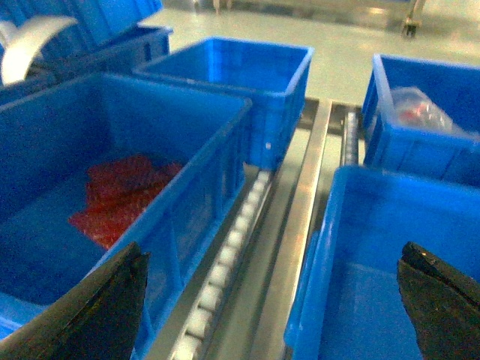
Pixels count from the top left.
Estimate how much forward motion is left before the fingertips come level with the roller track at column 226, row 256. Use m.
0.259 m.
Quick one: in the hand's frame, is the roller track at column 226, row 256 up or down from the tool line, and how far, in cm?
24.7 cm down.
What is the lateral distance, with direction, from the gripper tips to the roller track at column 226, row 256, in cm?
3.9 cm left.
